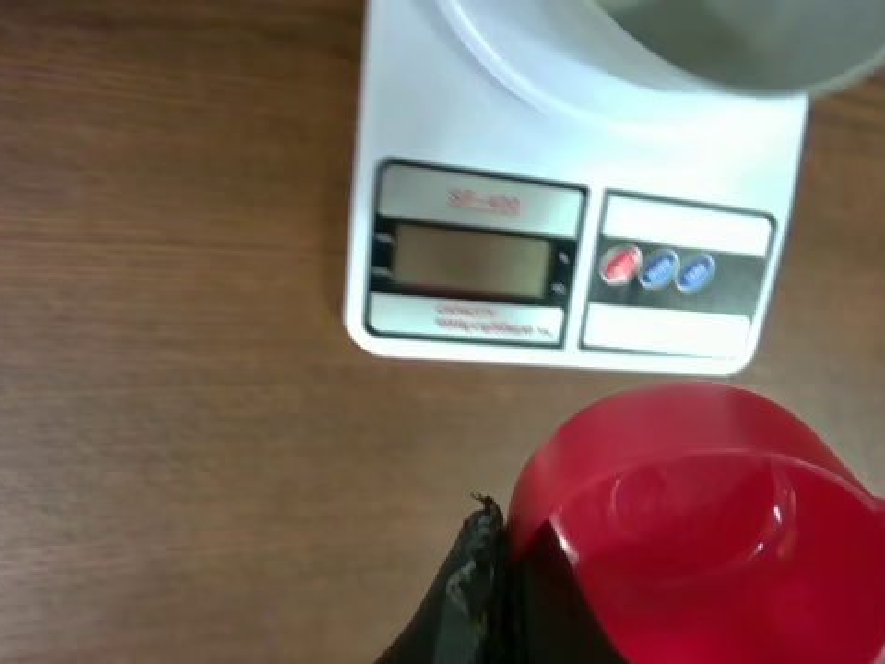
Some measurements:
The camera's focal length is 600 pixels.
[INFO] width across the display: 2 centimeters.
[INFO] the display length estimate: 5 centimeters.
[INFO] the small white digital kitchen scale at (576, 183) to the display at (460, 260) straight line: 5 centimeters.
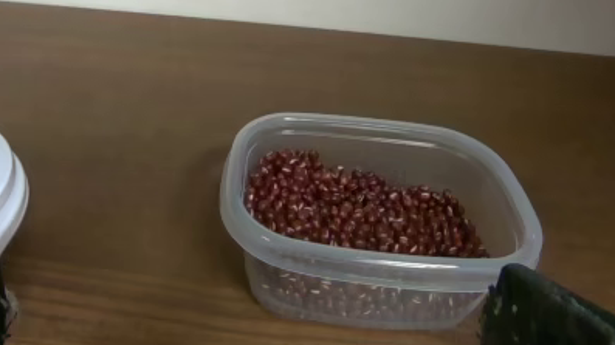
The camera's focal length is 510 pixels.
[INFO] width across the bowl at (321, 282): 16 centimeters.
